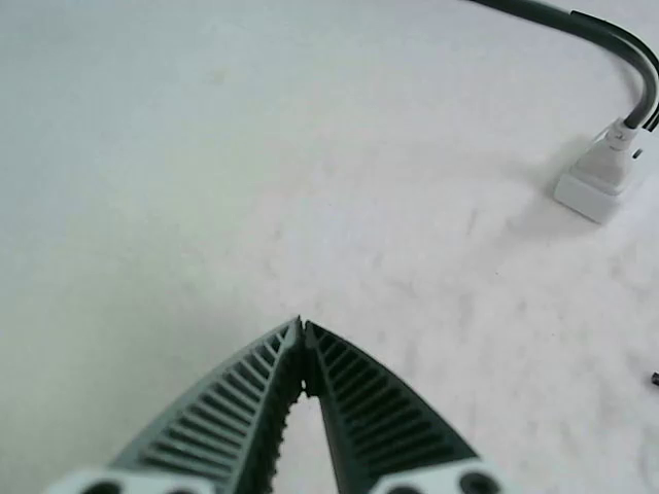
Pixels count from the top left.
Input: Looking at this photo, would you say pixel 304,376 is nearer to the camera than pixel 244,174? Return a boolean.
Output: True
Input: How far off is pixel 342,161 from pixel 304,376?
Output: 138 millimetres
Input: Is pixel 571,112 more remote from the camera than pixel 493,369? Return a boolean.
Output: True
